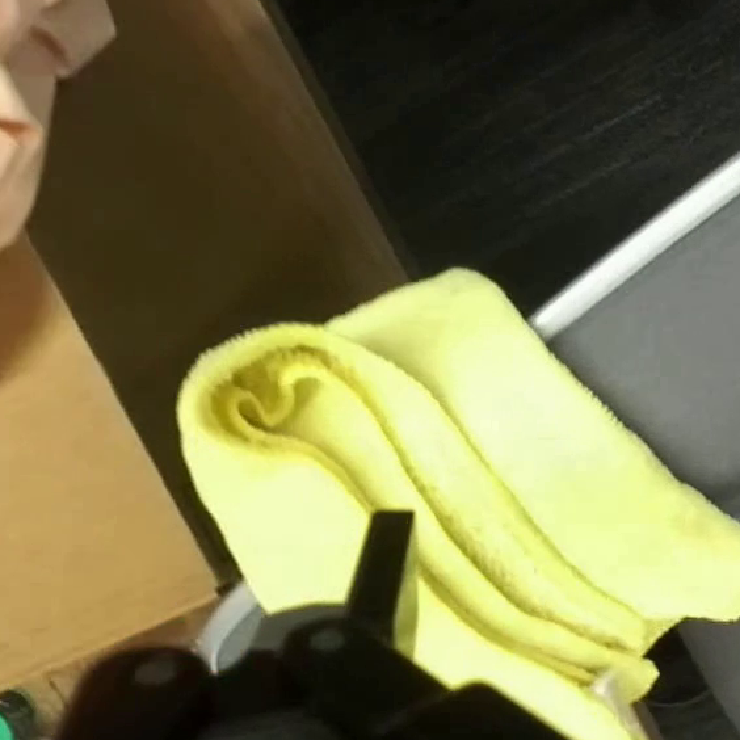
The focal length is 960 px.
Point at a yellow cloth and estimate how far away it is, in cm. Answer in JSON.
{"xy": [407, 406], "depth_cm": 24.7}
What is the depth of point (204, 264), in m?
0.48
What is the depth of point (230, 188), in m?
0.54
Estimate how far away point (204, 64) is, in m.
0.57
